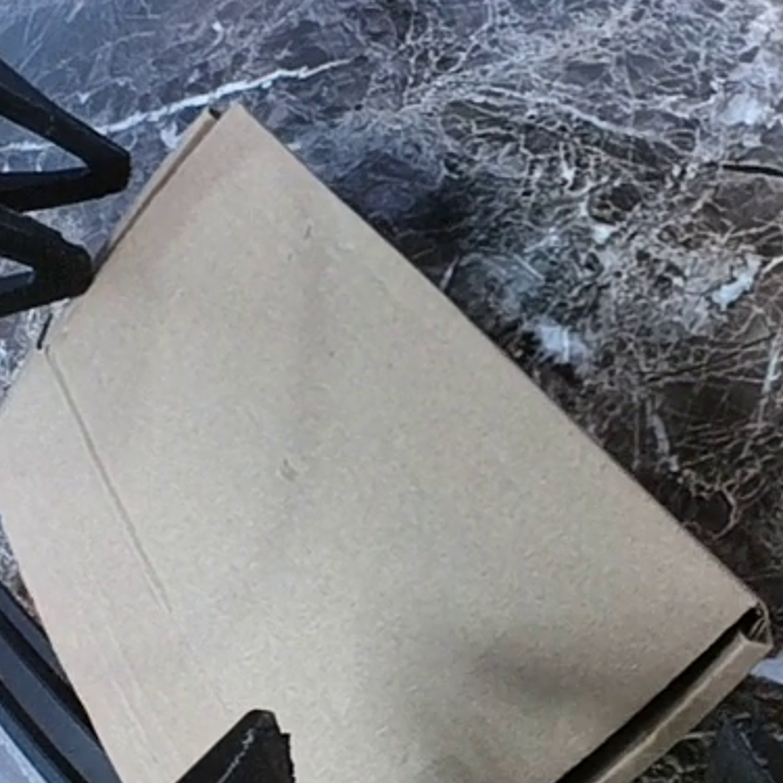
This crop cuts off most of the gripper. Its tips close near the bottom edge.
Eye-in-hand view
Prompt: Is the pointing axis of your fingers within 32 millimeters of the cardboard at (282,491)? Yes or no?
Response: No.

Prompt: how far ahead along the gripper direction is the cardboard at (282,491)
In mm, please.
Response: The cardboard at (282,491) is 53 millimeters ahead.

